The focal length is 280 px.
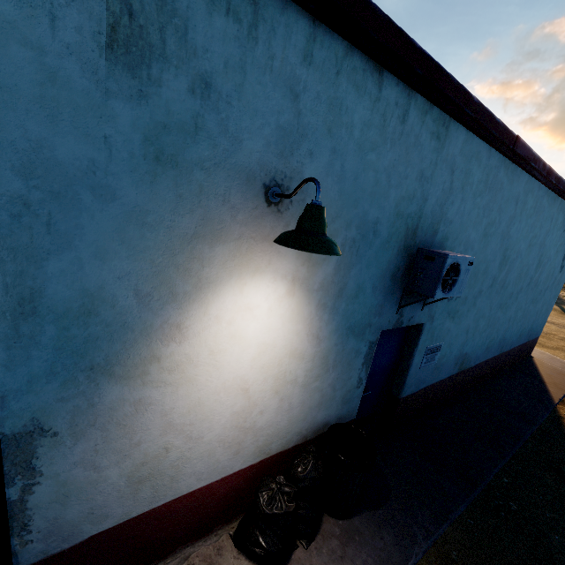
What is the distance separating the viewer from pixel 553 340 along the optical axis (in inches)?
491

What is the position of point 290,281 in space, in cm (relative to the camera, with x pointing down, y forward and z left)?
(-1, 257, -8)

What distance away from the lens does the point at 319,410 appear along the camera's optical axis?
138 inches

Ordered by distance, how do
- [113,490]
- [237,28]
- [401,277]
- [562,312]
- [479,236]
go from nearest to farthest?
[237,28] < [113,490] < [401,277] < [479,236] < [562,312]

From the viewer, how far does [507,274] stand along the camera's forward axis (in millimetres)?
5895

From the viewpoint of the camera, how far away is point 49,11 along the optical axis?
49.7 inches

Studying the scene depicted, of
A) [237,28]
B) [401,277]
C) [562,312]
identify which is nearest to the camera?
[237,28]

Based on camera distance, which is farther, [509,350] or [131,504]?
[509,350]

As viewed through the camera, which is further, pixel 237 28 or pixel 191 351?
pixel 191 351

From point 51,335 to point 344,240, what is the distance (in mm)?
2394

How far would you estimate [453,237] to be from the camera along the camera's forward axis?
406 centimetres

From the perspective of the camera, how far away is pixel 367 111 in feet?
8.05

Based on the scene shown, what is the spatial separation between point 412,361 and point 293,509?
9.31 feet

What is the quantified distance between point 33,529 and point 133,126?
2.76 metres

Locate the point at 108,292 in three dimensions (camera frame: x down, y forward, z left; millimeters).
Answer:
(63, 1755, 1083)

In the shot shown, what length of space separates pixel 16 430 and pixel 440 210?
449 cm

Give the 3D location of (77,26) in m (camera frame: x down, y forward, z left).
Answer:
(-1.20, 1.32, 0.96)

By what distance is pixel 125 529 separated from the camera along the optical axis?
2.41 metres

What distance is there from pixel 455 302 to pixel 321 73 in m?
4.24

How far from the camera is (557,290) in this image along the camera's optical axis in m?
9.15

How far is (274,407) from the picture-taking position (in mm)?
3010

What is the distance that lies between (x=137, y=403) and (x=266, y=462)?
1.85 meters

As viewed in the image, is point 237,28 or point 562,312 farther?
point 562,312
